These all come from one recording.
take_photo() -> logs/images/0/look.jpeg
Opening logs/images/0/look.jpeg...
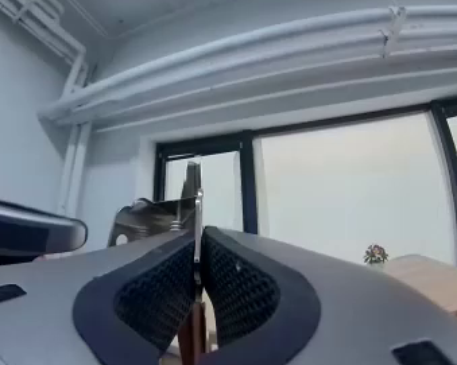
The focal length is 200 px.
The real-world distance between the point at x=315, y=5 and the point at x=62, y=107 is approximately 2.45 m.
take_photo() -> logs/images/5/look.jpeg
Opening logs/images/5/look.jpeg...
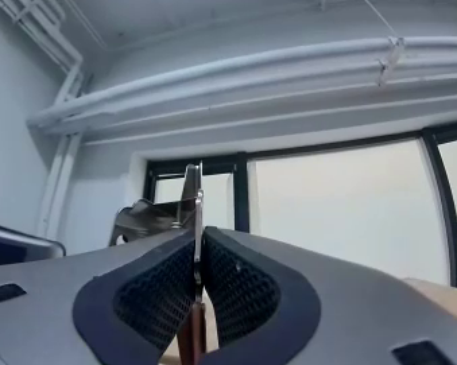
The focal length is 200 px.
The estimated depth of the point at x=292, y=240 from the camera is 1.56 m.
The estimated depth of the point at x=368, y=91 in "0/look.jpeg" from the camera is 1.18 m.
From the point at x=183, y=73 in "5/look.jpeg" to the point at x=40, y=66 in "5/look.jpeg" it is 1.92 m.
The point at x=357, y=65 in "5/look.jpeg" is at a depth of 1.01 m.
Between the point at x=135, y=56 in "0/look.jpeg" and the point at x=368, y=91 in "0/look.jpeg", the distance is 2.20 m.
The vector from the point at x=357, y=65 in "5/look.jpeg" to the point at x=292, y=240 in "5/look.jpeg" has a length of 1.28 m.
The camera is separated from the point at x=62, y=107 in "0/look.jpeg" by 1.39 m.
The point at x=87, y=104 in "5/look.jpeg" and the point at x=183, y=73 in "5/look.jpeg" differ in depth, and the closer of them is the point at x=183, y=73 in "5/look.jpeg".
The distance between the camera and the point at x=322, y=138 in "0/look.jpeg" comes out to 1.57 m.
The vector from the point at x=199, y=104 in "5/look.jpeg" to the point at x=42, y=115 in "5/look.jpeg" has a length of 1.51 m.
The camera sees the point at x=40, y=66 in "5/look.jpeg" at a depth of 1.42 m.
